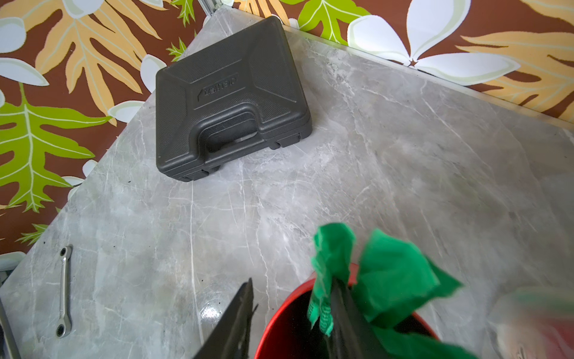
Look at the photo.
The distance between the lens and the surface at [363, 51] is 34.9 centimetres.
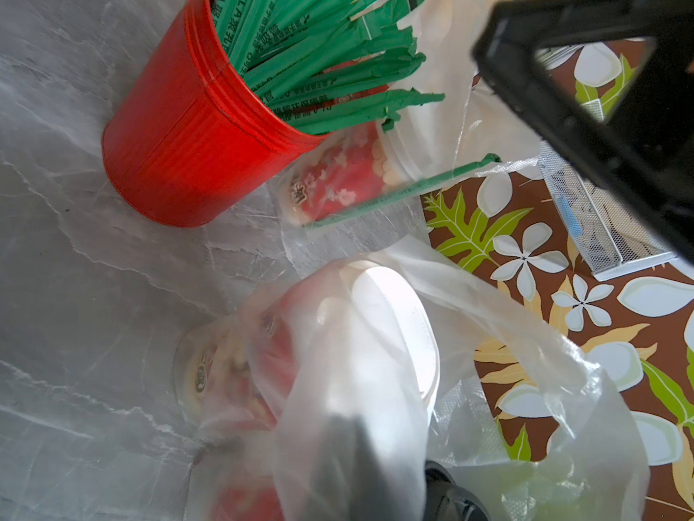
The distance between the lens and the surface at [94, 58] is 25.3 centimetres.
